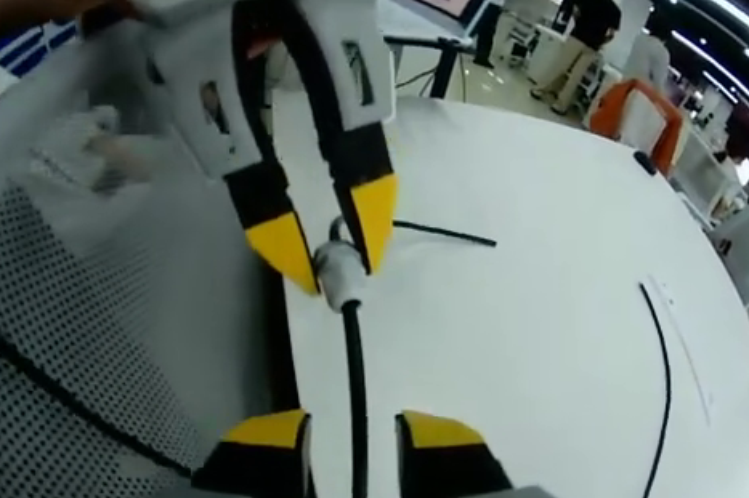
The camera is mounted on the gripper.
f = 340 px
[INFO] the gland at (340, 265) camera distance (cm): 14.5
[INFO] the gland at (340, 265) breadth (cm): 2.0
